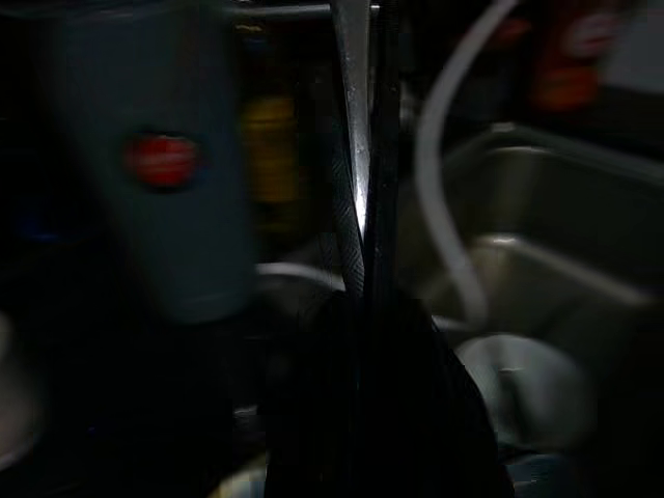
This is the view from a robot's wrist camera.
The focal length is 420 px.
Where along the depth axis is the point at (132, 117), counting from the camera (mm)? Return JSON.
Answer: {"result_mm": 235}
Is the point at (549, 392) further back in the scene than the point at (156, 39)? Return JSON.
Answer: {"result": true}
How far from the camera would you say the point at (496, 390) is (mm)? Return JSON.
Answer: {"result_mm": 514}
From the camera, how far is the point at (508, 403) (mm)? Return JSON.
Answer: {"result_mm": 503}
For this image, determine the depth of the point at (392, 260). Report lengths in mm. Return JSON.
Answer: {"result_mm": 96}
Any idea how far the point at (508, 403) is from the point at (132, 117) (mm)? Return JSON.
Answer: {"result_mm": 493}
What is the distance between the camera and the point at (230, 231) (mm)? Return JSON.
Answer: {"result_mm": 318}
I'm wondering how far the point at (392, 260) is from the point at (496, 390). Report lengths in mm. Return JSON.
Answer: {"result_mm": 489}
